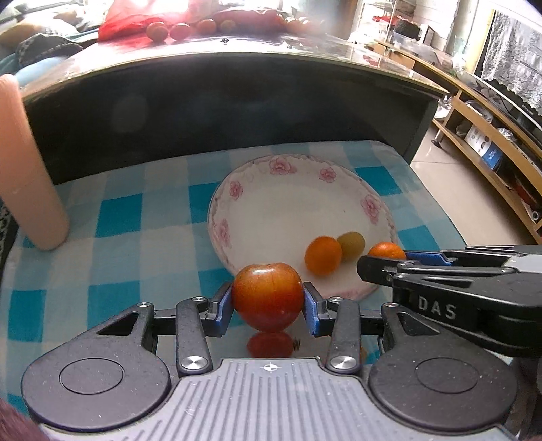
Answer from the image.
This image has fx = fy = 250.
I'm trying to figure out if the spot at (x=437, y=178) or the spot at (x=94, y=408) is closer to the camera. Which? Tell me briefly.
Pretty sure it's the spot at (x=94, y=408).

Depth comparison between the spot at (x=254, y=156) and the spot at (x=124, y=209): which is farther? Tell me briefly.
Farther: the spot at (x=254, y=156)

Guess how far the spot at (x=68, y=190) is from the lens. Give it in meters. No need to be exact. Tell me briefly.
Around 0.25 m.

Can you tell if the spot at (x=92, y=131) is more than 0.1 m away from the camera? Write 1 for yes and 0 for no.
1

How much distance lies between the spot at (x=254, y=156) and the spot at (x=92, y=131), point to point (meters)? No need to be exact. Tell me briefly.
Estimated: 0.21 m.

